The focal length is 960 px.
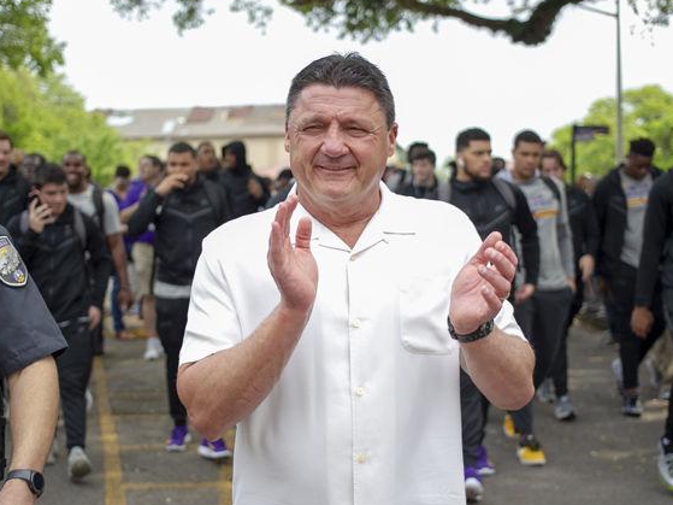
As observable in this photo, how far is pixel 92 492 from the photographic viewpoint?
236 inches

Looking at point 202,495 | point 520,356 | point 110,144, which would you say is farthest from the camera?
point 110,144

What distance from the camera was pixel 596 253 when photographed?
342 inches

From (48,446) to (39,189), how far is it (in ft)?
13.1

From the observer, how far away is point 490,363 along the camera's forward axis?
2.16 meters

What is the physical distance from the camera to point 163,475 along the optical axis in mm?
6355

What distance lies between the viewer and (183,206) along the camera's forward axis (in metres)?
6.99

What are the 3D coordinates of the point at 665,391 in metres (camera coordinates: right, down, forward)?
(2.90, 1.22, 8.54)

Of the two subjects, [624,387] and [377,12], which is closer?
[624,387]

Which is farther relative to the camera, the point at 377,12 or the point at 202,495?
the point at 377,12

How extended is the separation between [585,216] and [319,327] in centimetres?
691

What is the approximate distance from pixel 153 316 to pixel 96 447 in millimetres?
3456

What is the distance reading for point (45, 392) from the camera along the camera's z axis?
2.61 metres

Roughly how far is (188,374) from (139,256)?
8.86 m

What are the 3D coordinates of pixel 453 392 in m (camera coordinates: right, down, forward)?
(0.28, 0.34, 2.35)

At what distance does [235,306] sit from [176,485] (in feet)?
13.6

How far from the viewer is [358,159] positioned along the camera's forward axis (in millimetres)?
2303

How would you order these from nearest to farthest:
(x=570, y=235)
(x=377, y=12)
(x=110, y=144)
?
(x=570, y=235), (x=377, y=12), (x=110, y=144)

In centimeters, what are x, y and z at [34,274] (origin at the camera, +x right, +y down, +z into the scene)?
(-196, 14, 625)

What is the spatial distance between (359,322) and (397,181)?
7.46 m

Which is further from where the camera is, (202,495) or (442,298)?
(202,495)

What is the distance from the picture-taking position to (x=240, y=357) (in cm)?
207

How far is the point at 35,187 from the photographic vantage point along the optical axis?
6.33m
